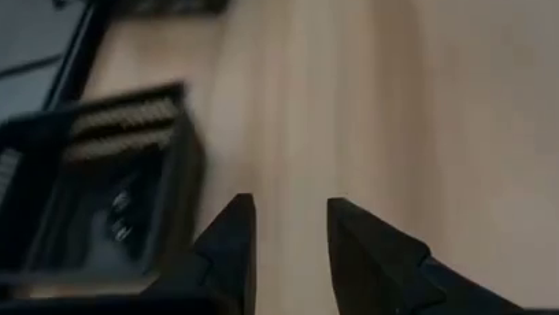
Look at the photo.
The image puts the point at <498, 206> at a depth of 20.7 cm.
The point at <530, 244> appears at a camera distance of 19.4 cm.
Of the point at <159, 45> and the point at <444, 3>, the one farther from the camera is the point at <159, 45>.
